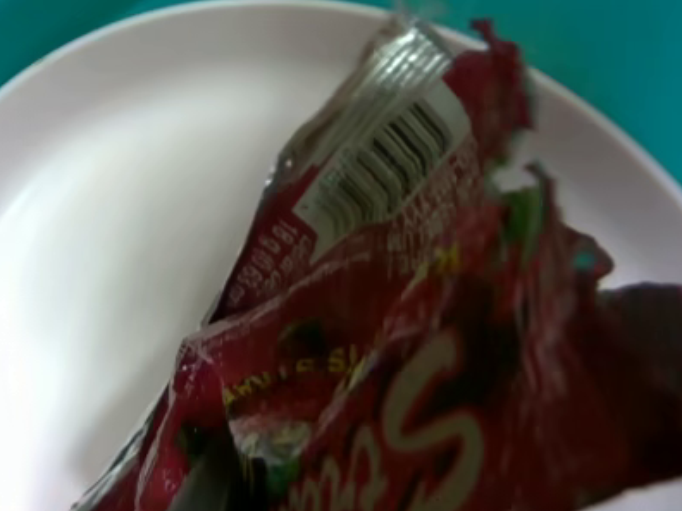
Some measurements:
(1) Find which of the surface at (217, 382) and the surface at (26, 6) lies farther from the camera. Tell me briefly.
Solution: I'd go with the surface at (26, 6).
(2) Hey, which is nearer the camera, the surface at (562, 124) or the white plate located at (59, 310)? Tell me briefly.
Solution: It looks like the surface at (562, 124) is nearer.
(3) For this image, is the camera closer to the surface at (23, 384) or not, when compared with the surface at (300, 227)? True or false?
Solution: False.
(4) How far is it from the white plate located at (59, 310) over to the surface at (150, 157)? Tell me briefly.
Solution: I get 1.7 inches.
(5) Less than 2 inches from the camera: is that where the surface at (582, 207) is? True or false?
Solution: False.
(6) Find the distance between the surface at (582, 207) and the surface at (300, 227). Tell me briefly.
Solution: About 1.9 inches apart.
(7) depth from camera for the surface at (150, 157)
Tell me briefly.
Solution: 4.6 inches.
(8) Checking: how far is the surface at (23, 384) from the surface at (217, 382)? Tell me briefly.
Solution: That's roughly 2.7 inches.
